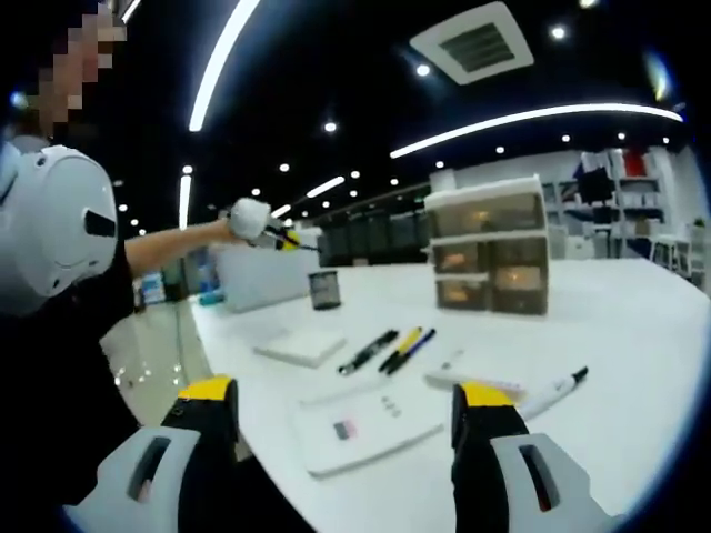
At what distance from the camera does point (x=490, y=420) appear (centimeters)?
6.7
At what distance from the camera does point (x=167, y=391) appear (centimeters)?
152.8
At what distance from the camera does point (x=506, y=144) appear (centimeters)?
363.1
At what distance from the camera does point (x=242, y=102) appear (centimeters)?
211.3
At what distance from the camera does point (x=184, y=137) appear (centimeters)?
232.2
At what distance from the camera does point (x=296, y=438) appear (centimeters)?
16.4
